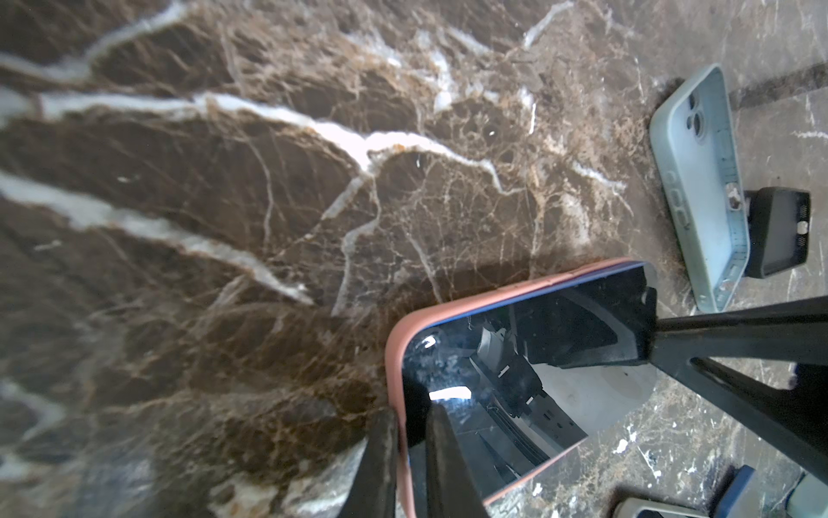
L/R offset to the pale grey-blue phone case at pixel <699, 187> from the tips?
20.2cm to the right

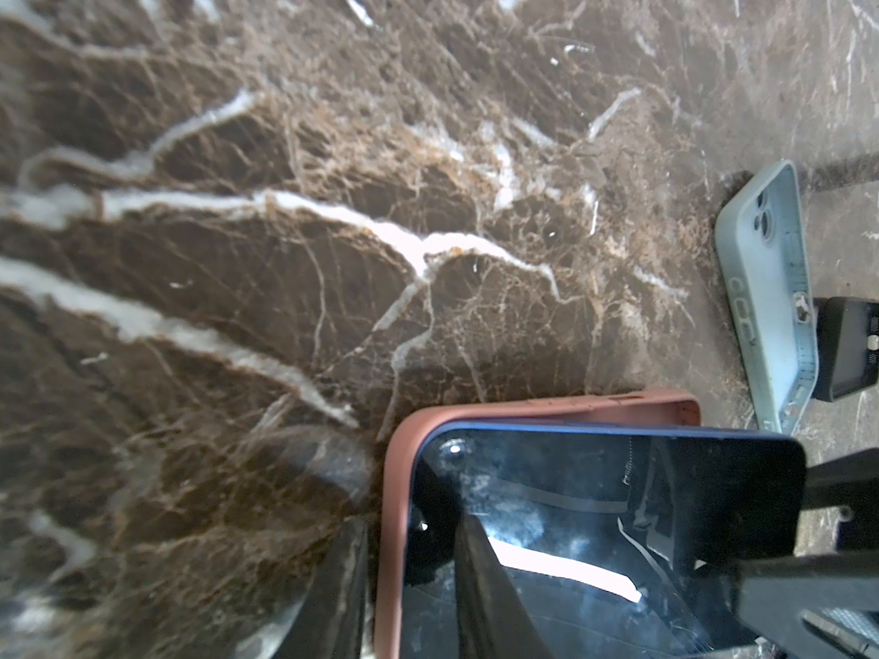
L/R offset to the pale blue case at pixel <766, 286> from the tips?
21.8cm to the right

